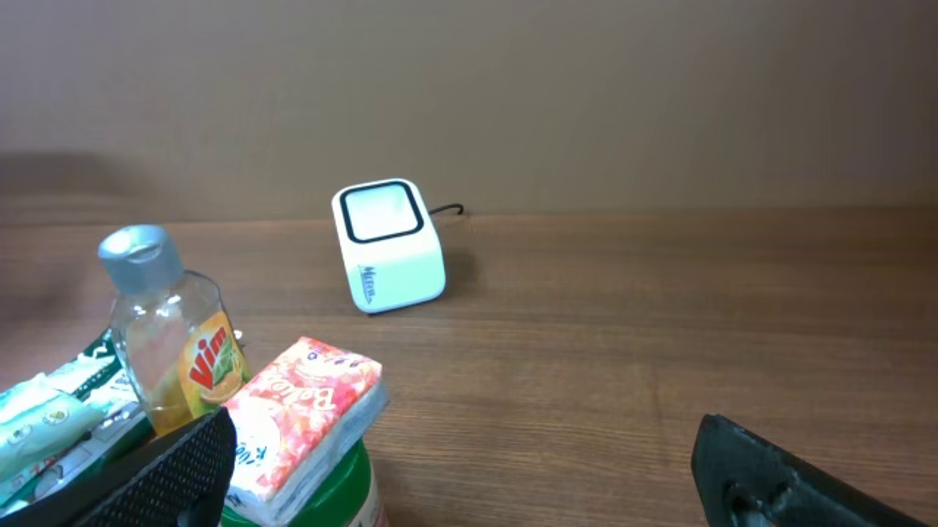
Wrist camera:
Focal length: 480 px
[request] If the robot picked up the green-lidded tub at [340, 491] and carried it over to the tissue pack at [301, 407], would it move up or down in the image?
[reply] Up
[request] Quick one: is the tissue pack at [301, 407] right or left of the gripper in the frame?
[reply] Left
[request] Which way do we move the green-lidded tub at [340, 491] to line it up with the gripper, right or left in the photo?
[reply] Right
